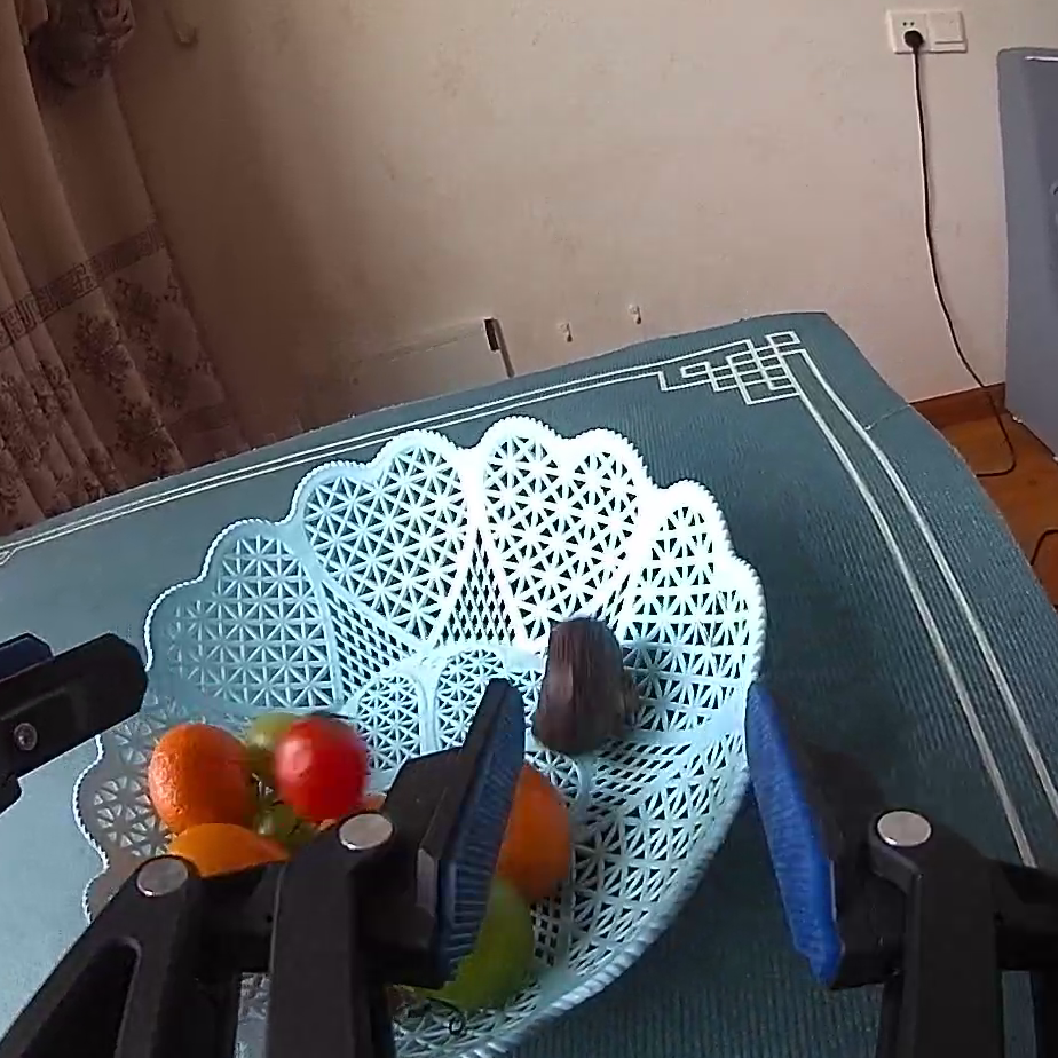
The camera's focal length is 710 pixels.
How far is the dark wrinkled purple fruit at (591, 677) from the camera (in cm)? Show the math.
Real size ≈ 3.9 cm
Endpoints: (577, 753), (602, 623)
Size in the image = √((602 − 577)² + (753 − 623)²) = 132 px
Distance = focal length × real size ÷ size in the image = 710 × 3.9 ÷ 132 = 21.0 cm
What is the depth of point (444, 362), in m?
1.373
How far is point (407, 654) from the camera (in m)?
0.251
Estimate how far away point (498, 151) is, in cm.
116.4
